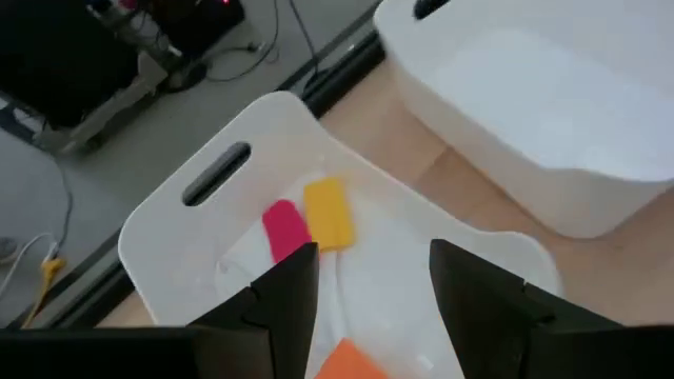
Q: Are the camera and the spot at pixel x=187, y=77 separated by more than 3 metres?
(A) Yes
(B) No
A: (B) No
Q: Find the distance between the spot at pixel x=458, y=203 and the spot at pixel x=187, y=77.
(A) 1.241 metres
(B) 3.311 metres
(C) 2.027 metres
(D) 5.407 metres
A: (C) 2.027 metres
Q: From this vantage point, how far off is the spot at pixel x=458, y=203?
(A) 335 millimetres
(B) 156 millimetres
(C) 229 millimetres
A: (C) 229 millimetres
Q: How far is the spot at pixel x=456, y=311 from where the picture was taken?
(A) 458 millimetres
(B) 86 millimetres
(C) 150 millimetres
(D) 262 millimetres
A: (B) 86 millimetres
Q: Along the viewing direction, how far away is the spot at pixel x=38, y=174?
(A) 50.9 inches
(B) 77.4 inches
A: (B) 77.4 inches
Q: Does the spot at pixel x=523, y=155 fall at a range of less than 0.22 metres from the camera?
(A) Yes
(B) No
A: (A) Yes
